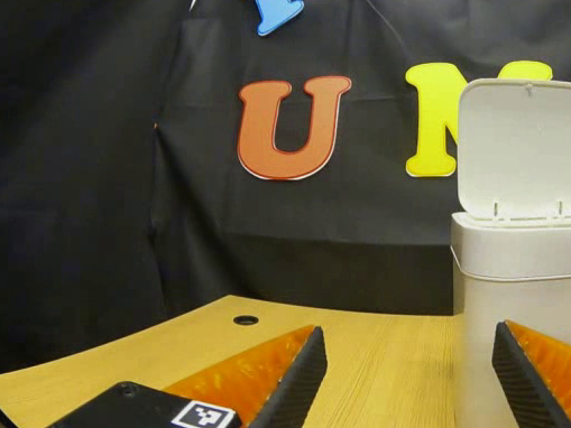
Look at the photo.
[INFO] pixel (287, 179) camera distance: 84.7 cm
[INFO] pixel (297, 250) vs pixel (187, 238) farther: pixel (187, 238)
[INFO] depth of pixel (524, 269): 20.5 cm
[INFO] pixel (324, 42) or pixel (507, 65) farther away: pixel (324, 42)
